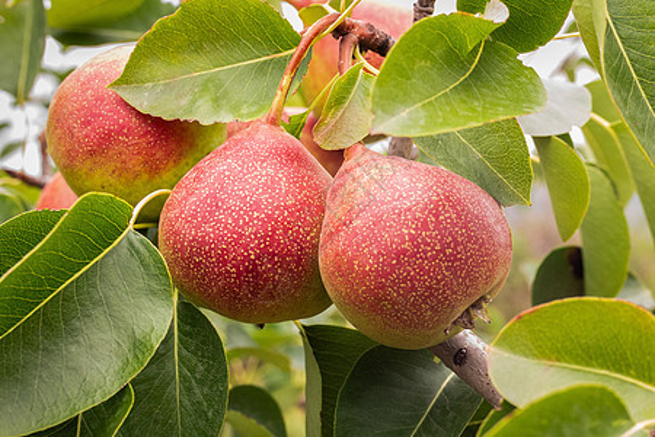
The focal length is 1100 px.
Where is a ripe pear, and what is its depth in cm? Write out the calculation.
Pixel: (409, 248)
Edge pixels: (339, 171), (467, 316)
Size in pixels = sqrt((467 - 339)^2 + (316 - 171)^2) = 193 px
Physical size: about 6.8 cm
Depth = focal length * physical size / size in pixels = 1100 * 6.8 / 193 = 38.8 cm
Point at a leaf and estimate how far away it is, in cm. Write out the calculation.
Pixel: (451, 79)
Edge pixels: (373, 89), (533, 70)
Size in pixels = sqrt((533 - 373)^2 + (89 - 70)^2) = 161 px
Physical size: about 5.5 cm
Depth = focal length * physical size / size in pixels = 1100 * 5.5 / 161 = 37.6 cm
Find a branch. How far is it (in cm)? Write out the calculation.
Pixel: (469, 363)
Edge pixels: (450, 338), (499, 407)
Size in pixels = sqrt((499 - 450)^2 + (407 - 338)^2) = 85 px
Physical size: about 3.3 cm
Depth = focal length * physical size / size in pixels = 1100 * 3.3 / 85 = 42.7 cm
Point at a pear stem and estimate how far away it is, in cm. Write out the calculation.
Pixel: (296, 64)
Edge pixels: (267, 121), (331, 13)
Size in pixels = sqrt((331 - 267)^2 + (121 - 13)^2) = 126 px
Physical size: about 5.0 cm
Depth = focal length * physical size / size in pixels = 1100 * 5.0 / 126 = 43.7 cm
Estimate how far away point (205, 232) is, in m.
0.400
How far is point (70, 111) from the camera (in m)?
0.462
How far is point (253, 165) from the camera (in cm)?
41.0
